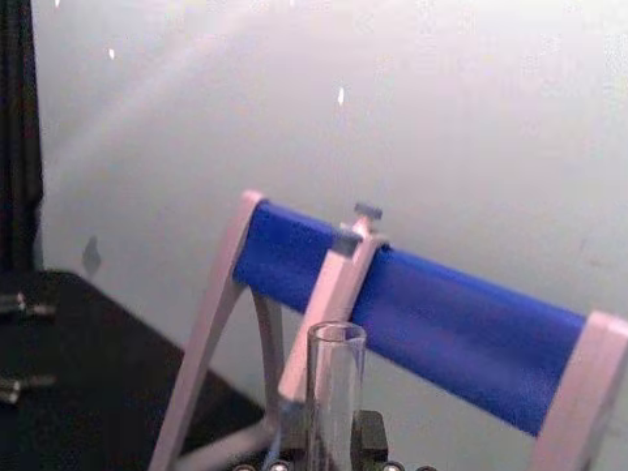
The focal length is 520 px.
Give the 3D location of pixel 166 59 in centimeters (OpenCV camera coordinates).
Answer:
(-18.7, -22.3, 66.1)

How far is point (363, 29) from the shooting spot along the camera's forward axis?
0.465 m

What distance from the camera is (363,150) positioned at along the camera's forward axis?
18.83 inches

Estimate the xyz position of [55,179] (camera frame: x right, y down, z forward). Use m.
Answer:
(-0.459, -0.099, 0.910)

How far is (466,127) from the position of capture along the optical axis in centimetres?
41.0

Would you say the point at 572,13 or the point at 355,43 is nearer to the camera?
the point at 572,13

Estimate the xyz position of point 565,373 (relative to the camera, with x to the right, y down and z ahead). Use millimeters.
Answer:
(127, 70, 255)

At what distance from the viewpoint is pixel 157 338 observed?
717 millimetres

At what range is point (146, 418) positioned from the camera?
0.543 meters

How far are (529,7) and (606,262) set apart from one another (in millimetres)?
187

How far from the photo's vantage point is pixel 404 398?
46.8cm

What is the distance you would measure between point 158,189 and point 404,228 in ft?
1.271

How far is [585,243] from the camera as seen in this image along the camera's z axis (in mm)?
358

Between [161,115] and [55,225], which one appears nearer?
[161,115]

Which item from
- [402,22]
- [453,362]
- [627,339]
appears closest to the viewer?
[627,339]

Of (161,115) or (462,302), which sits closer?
(462,302)

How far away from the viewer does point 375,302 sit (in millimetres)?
337

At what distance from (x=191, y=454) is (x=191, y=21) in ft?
1.609

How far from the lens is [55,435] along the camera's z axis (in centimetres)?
49.2

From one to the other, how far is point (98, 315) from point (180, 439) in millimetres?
387

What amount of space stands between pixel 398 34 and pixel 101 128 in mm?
526

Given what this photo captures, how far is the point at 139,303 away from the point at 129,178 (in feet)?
0.617

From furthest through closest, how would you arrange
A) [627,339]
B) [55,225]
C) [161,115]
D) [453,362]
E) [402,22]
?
[55,225]
[161,115]
[402,22]
[453,362]
[627,339]
